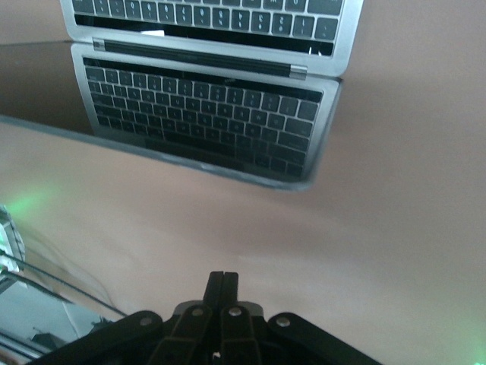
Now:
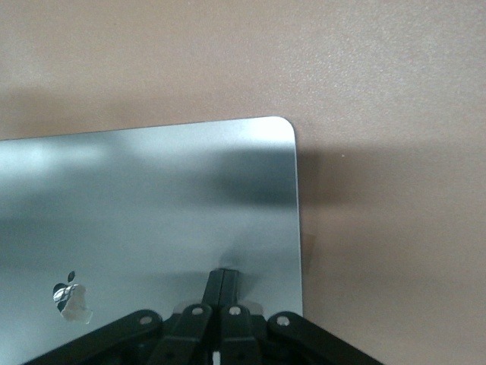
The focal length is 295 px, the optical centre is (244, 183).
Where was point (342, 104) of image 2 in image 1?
out of view
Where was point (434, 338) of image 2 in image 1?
out of view
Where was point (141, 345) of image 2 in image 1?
on the gripper
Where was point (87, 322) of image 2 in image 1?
out of view
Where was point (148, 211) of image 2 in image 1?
out of view
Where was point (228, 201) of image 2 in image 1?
out of view
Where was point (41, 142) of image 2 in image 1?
out of view
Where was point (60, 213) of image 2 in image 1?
out of view
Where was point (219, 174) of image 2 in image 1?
out of view
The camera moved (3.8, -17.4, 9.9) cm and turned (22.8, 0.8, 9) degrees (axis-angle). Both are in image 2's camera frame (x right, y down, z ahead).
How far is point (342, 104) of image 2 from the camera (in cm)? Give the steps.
Same point in image 1: out of view, so can't triangulate
Depth by eye ~ 13.9 cm
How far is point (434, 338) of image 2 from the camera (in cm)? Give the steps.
Same point in image 1: out of view, so can't triangulate
Depth by eye ~ 14.8 cm
